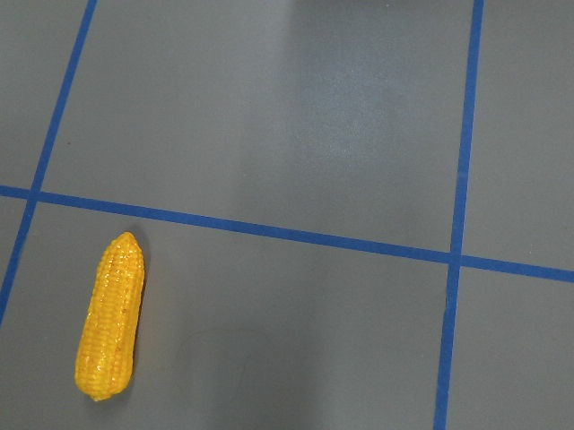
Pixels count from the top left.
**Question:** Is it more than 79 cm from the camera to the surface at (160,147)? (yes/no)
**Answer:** No.

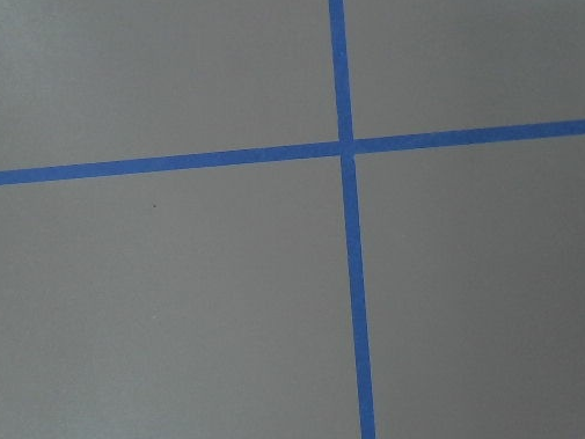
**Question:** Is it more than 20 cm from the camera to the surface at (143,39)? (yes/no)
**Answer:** Yes.

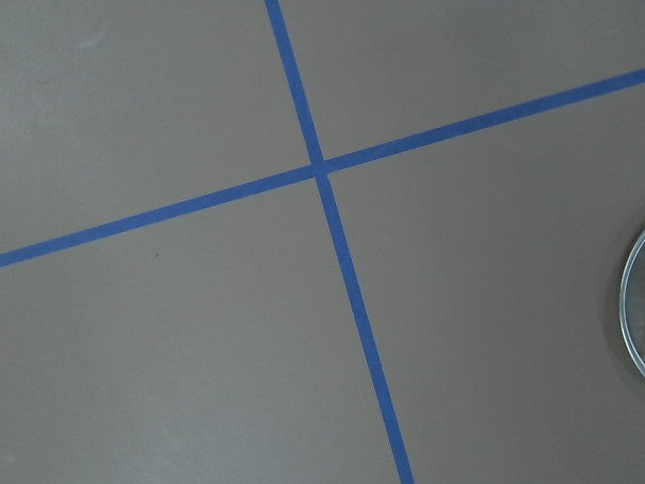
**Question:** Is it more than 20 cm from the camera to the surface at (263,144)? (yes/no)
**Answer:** Yes.

